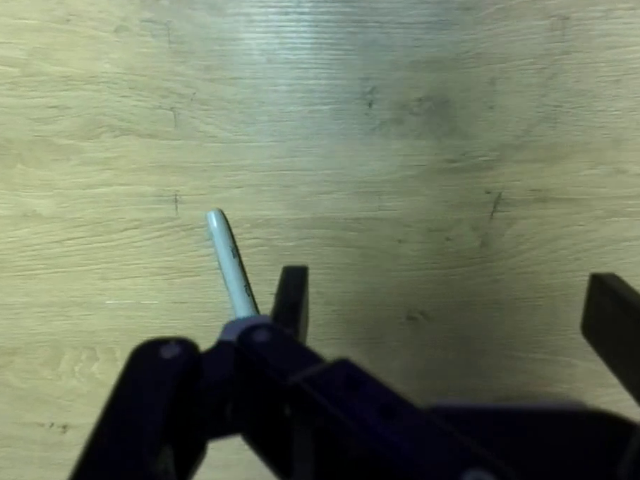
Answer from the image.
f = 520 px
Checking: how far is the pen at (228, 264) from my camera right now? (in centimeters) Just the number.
39.0
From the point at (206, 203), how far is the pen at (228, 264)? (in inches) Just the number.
2.0
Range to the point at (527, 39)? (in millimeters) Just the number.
360
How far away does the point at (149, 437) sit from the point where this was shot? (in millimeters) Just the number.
86
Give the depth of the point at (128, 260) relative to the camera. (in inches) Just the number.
16.3
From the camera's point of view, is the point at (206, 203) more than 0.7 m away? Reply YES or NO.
NO.
